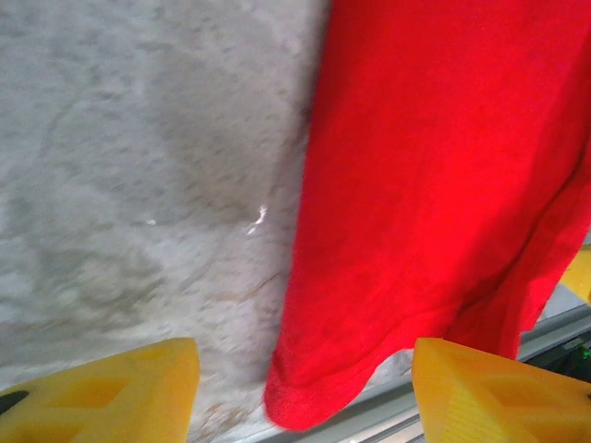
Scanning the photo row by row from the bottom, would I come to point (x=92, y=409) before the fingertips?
Yes.
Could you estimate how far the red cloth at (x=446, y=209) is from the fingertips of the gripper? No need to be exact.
8 centimetres.
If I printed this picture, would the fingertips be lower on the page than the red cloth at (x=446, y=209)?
Yes.
